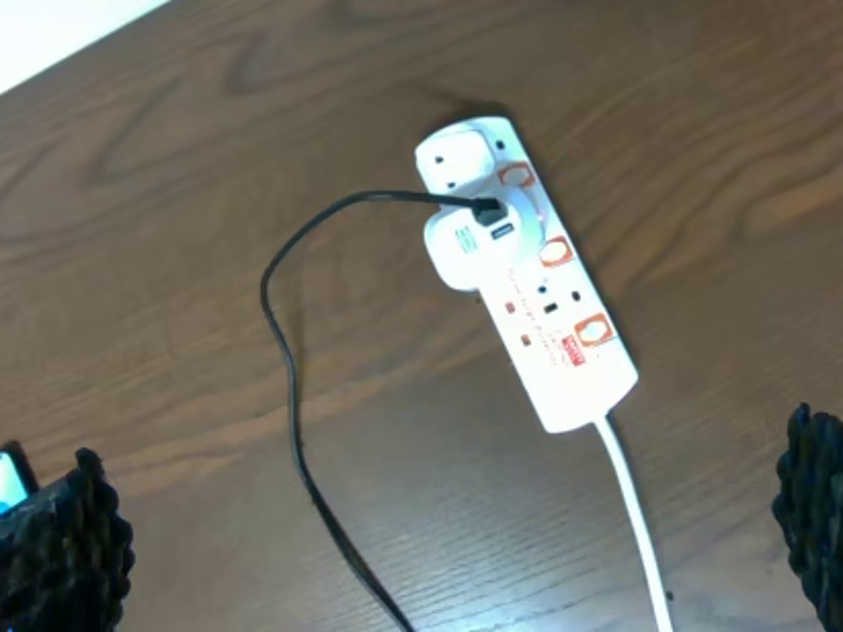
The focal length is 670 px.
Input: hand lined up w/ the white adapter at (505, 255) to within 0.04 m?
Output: nope
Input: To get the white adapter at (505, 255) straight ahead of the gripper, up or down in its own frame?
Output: down
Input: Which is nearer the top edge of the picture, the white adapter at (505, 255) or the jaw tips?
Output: the white adapter at (505, 255)
